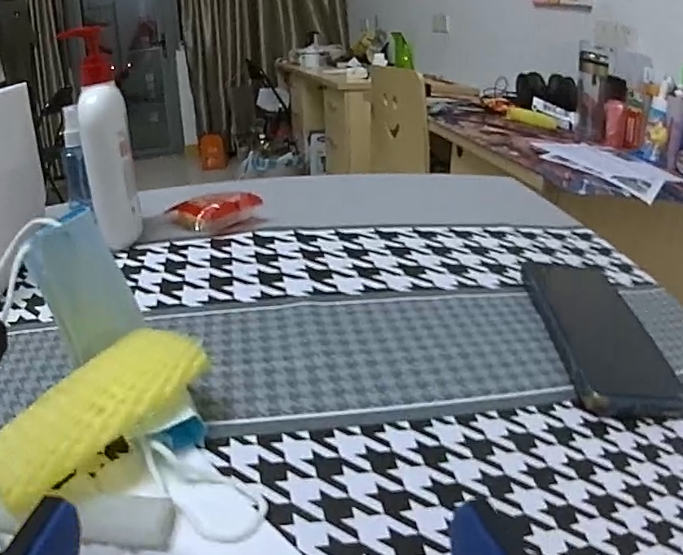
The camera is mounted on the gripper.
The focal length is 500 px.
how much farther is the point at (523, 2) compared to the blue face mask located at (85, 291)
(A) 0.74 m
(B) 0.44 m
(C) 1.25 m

C

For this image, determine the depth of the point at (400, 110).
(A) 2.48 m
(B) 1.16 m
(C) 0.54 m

B

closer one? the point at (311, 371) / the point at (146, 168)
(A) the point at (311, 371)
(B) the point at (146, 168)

A

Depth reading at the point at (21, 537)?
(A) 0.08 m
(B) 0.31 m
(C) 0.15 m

A

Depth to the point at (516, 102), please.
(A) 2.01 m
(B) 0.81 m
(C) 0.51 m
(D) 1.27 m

D

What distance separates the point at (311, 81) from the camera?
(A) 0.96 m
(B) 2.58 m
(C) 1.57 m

B

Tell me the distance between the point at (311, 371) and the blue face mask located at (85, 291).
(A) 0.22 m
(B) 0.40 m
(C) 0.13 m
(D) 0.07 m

C

